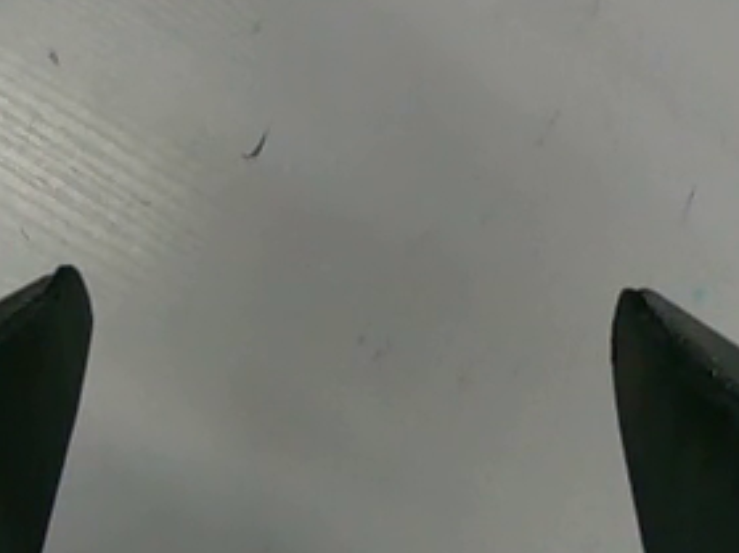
The camera depth at the point at column 49, row 115 is 32 centimeters.
The point at column 157, row 398 has a depth from the camera of 33 centimeters.
The range from the camera to the point at column 279, row 310 is 34 centimeters.
Of the point at column 406, row 429 and the point at column 14, row 366, the one farther from the camera is the point at column 406, row 429.
The distance from the camera to the point at column 266, row 467 is 34 centimeters.
A string stretched from the point at column 266, row 467 to the point at column 327, row 75 would measure 13 centimeters.
The camera is separated from the point at column 327, row 75 by 34 centimeters.
